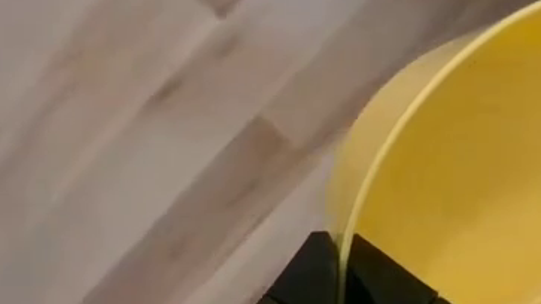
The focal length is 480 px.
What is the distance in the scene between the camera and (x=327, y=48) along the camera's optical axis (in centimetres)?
24.9

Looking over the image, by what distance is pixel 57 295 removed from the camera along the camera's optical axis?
0.247 metres

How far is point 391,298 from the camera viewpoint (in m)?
0.071

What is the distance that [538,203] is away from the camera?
14.3cm

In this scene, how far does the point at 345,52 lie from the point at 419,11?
0.047 metres

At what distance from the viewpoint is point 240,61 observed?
240 mm

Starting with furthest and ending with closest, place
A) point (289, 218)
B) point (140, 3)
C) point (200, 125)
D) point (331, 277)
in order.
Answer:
point (289, 218) → point (200, 125) → point (140, 3) → point (331, 277)

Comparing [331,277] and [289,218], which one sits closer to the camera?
[331,277]

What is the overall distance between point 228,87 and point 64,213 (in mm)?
101

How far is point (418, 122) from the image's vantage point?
0.417ft

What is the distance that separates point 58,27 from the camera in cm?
21.7

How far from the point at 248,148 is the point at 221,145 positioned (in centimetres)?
1.4

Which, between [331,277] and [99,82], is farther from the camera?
[99,82]

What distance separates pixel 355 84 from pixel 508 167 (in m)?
0.128

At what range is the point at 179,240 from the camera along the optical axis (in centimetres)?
25.6

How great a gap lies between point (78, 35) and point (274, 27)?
3.55 inches

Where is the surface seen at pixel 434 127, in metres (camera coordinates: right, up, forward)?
(0.044, 0.007, 0.129)

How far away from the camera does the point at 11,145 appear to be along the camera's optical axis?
22.4 centimetres

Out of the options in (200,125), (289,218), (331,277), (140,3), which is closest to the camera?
(331,277)

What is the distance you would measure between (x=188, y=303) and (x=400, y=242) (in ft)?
0.544

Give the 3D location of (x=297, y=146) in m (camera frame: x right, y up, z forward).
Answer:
(0.014, 0.003, 0.259)

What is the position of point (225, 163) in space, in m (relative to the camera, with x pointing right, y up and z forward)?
(-0.023, -0.006, 0.251)

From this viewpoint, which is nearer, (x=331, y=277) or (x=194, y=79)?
(x=331, y=277)
